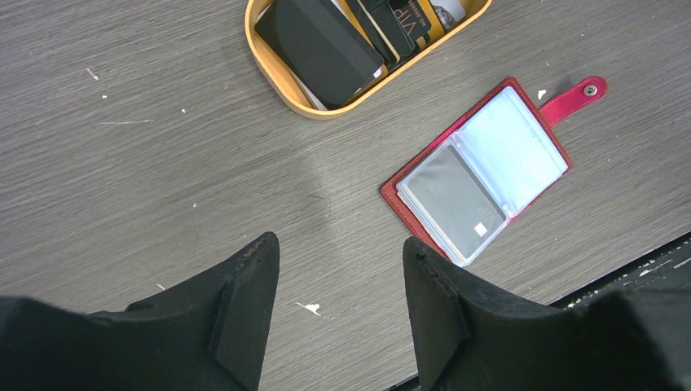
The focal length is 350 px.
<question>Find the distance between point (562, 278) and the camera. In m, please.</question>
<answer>About 0.338 meters.</answer>
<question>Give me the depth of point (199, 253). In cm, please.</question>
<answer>About 27.9 centimeters.</answer>
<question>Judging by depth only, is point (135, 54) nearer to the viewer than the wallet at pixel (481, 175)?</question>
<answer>Yep.</answer>
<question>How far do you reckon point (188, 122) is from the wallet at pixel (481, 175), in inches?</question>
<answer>About 9.6 inches.</answer>
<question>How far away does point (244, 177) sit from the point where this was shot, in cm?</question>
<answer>About 28.0 centimeters.</answer>
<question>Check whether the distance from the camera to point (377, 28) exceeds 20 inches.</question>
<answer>Nope.</answer>
